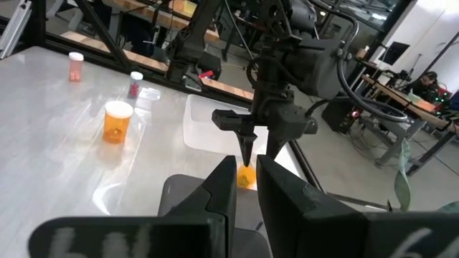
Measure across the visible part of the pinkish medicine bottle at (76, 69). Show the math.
Real span ≈ 6.2 cm
Edge pixels: (76, 52), (76, 81)
Apparent span = 81 - 52 = 29 px
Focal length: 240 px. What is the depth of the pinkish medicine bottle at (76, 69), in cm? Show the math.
Depth = focal length × real span / apparent span = 240 × 6.2 / 29 = 51.3 cm
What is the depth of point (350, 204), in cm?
203.4
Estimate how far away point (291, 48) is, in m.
0.310
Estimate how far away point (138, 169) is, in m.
0.391
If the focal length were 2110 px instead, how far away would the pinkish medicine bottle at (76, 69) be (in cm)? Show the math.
Depth = focal length × real span / apparent span = 2110 × 6.2 / 29 = 451.1 cm
